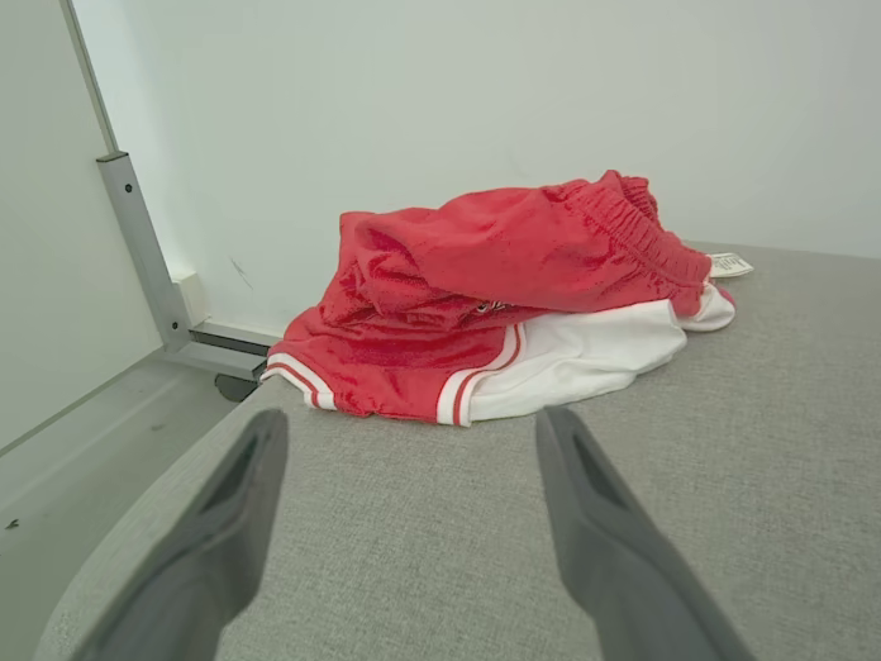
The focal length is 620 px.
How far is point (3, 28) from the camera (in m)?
0.691
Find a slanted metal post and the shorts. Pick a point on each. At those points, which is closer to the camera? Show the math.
Slanted metal post: pixel (141, 242), depth ≈ 90.1 cm
Shorts: pixel (506, 294), depth ≈ 30.3 cm
Depths: 30.3 < 90.1
Closer: shorts
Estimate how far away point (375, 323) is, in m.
0.362
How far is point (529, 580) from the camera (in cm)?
24.6
